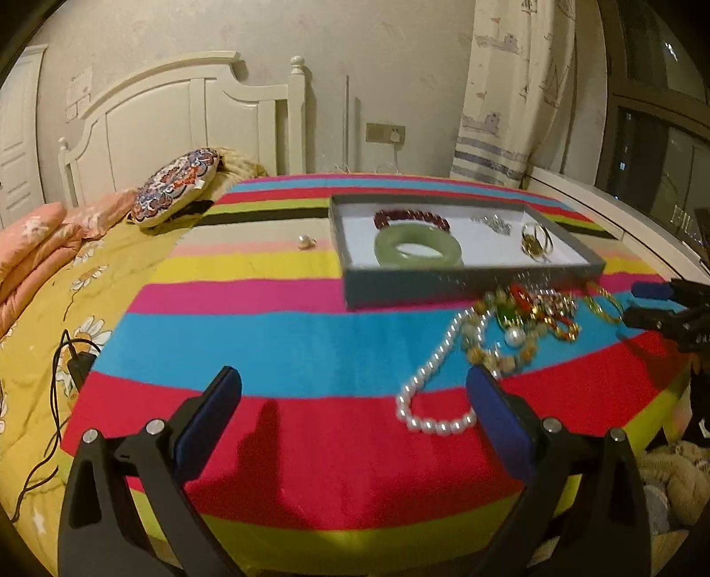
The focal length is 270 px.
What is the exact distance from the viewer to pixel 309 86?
0.909 metres

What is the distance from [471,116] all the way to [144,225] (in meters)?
1.206

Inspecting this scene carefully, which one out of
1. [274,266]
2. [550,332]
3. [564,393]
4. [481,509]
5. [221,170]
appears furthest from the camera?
[221,170]

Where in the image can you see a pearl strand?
(433, 391)

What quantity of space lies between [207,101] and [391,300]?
49.01 inches

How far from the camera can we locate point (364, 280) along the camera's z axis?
174mm

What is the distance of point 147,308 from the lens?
18.3 cm

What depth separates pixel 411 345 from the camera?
16.5 cm

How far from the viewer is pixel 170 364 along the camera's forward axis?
142mm

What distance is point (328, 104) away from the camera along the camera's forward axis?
38.12 inches

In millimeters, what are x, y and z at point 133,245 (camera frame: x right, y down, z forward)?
(-698, -149, 648)

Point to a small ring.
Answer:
(306, 241)

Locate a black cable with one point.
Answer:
(53, 390)

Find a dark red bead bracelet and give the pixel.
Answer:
(411, 218)

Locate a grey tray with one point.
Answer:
[466,284]

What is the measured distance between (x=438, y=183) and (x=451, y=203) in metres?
0.215

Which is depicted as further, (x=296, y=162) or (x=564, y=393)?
(x=296, y=162)

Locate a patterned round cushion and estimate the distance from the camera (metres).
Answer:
(178,187), 0.669 metres

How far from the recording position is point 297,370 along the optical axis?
0.148 metres

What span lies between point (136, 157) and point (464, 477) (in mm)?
1584

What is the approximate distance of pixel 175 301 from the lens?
0.193 m

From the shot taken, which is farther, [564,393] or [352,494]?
[564,393]

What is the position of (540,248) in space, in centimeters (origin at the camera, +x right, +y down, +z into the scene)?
(21.5, -5.1, 25.9)
